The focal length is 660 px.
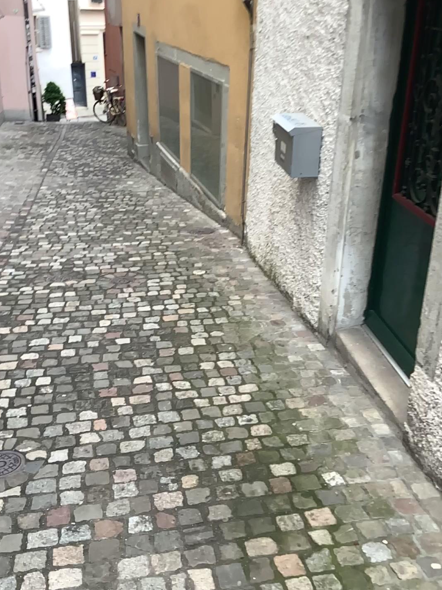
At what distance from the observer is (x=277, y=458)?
270 cm

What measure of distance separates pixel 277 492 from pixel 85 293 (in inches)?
96.7

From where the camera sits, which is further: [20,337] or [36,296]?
[36,296]

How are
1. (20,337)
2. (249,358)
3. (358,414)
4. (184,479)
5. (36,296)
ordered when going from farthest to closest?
(36,296) → (20,337) → (249,358) → (358,414) → (184,479)

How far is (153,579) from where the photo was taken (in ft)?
6.83

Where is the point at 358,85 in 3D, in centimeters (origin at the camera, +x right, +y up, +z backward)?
(66, 101, -315)

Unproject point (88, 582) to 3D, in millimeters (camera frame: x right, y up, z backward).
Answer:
(-409, -884, -2074)

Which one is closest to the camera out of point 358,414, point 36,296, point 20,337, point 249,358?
point 358,414

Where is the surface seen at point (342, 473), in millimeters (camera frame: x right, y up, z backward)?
(474, -694, -2601)

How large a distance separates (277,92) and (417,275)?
1.97 meters

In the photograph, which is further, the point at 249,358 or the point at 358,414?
the point at 249,358

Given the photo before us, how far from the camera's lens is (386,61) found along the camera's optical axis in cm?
301

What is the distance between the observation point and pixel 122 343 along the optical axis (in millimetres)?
3816

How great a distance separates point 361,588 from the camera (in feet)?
6.69

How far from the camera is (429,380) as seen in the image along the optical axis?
8.20 feet

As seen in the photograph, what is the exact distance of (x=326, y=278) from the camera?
371 cm

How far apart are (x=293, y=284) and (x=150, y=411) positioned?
1.70 m

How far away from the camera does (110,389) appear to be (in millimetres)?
3284

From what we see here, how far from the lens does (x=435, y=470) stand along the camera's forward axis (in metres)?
2.52

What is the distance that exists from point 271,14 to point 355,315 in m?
2.18

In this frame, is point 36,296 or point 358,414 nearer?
point 358,414

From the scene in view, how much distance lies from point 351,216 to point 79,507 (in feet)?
6.47

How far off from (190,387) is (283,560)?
4.19 ft
